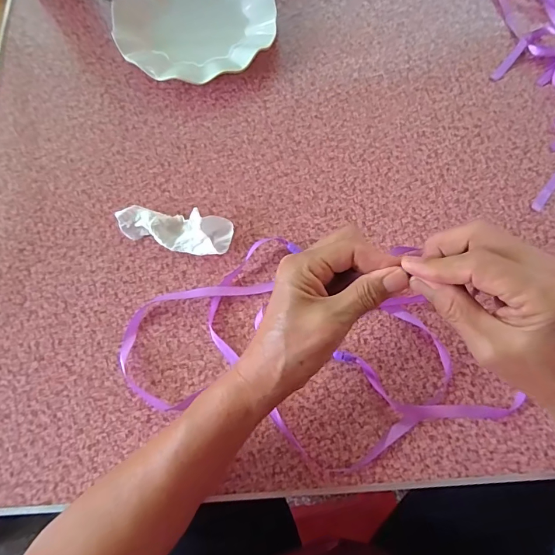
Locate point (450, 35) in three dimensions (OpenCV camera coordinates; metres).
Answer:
(0.207, -0.289, 0.449)

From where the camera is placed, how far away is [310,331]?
0.253m

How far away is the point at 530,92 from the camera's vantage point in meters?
0.428

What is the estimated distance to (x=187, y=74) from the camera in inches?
16.64

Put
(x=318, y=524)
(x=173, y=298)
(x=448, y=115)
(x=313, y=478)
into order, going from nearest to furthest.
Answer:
(x=313, y=478) → (x=173, y=298) → (x=448, y=115) → (x=318, y=524)

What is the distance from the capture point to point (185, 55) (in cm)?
44.4

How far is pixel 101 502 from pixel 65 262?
218 mm

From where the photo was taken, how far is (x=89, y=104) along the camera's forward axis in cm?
44.0

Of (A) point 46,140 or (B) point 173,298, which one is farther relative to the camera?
(A) point 46,140

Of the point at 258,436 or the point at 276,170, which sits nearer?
the point at 258,436

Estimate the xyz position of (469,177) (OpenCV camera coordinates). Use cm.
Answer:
(20.2, -10.5, 40.3)

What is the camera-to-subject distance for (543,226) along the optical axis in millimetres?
384

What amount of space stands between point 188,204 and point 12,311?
0.617ft

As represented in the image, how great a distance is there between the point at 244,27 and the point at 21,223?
0.325 meters

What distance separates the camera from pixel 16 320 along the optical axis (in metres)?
0.378

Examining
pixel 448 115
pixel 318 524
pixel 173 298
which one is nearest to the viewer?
pixel 173 298

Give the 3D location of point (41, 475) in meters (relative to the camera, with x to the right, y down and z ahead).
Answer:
(-0.193, 0.162, 0.346)

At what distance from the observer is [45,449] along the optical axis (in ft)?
1.152

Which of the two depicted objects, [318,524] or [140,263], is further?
[318,524]

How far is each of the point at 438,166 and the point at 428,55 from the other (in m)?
0.147

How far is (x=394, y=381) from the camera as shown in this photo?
1.161ft

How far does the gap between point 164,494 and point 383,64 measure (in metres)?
0.468

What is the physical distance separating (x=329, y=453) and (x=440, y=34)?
0.476 m
